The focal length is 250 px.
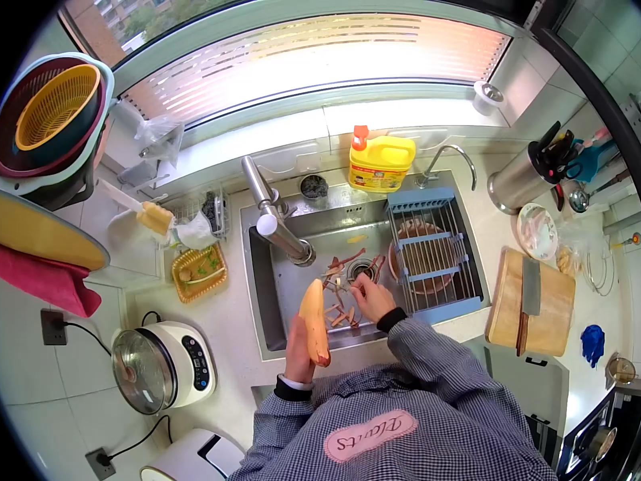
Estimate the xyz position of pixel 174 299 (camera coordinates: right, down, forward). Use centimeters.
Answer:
(-44.9, 17.0, 64.2)

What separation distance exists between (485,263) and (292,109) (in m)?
0.71

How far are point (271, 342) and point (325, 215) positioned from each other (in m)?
0.41

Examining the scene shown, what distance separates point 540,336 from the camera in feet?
1.65

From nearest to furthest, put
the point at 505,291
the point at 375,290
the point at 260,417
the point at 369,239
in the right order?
the point at 260,417, the point at 375,290, the point at 505,291, the point at 369,239

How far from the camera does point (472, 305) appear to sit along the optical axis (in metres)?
0.58

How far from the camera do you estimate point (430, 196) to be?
68.6 centimetres

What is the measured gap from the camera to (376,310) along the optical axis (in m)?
0.47

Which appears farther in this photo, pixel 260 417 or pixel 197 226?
pixel 197 226

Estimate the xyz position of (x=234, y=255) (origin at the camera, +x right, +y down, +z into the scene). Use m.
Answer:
(-0.251, 0.040, 0.686)

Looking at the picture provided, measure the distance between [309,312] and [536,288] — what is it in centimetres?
76.8

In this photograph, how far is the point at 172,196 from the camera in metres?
0.68

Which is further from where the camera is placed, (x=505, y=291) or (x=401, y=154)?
(x=505, y=291)

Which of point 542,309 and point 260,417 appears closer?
point 260,417

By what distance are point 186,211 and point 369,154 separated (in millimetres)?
566

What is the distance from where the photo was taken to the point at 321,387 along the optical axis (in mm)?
488

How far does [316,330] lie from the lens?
40.1 centimetres

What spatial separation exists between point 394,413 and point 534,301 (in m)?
0.71

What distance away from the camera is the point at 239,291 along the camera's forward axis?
2.140ft

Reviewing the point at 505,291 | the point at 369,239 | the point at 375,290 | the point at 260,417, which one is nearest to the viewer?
the point at 260,417

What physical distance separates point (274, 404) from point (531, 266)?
2.739 feet

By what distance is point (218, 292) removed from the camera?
25.56 inches

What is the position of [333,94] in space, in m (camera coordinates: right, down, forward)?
(0.027, -0.411, 0.608)
